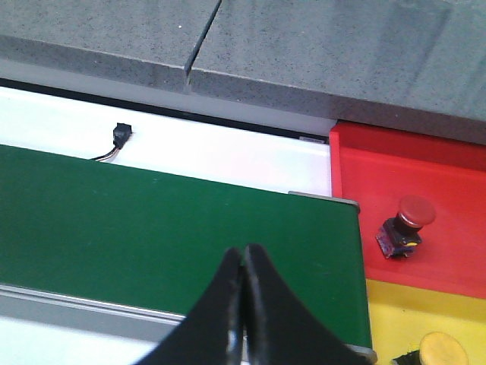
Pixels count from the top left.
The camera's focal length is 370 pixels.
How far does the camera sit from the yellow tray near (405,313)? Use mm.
~397mm
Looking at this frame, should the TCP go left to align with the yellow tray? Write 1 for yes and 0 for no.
0
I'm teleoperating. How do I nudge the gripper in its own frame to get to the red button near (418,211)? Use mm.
Right by 182mm, then down by 105mm, then forward by 262mm
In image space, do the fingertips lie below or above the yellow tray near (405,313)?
Above
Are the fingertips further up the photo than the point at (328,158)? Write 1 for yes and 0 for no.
0
